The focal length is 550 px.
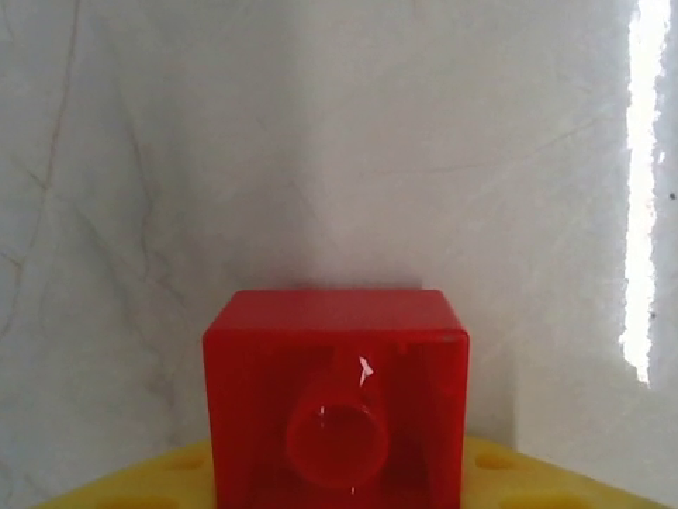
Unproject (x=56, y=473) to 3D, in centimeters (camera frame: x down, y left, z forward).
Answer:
(4.0, 5.1, 9.9)

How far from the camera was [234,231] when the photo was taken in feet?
0.287

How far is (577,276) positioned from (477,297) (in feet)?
0.051

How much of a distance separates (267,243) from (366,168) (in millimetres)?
19

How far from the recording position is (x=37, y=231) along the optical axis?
0.295 feet

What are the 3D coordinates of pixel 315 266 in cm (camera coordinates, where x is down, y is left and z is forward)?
(0.2, 0.4, 8.8)

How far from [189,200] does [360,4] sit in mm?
39

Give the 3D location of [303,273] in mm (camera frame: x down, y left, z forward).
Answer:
(3, 6, 88)

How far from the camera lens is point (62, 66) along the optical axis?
0.084 meters

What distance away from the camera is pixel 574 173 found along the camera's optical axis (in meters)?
0.082

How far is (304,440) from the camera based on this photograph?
66 millimetres

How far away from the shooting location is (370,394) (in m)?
0.066

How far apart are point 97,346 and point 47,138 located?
0.115 feet

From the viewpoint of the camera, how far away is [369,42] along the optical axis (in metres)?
0.080

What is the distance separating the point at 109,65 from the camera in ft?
0.274

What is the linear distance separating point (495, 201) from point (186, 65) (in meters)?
0.051

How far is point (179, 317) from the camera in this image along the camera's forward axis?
0.091 m
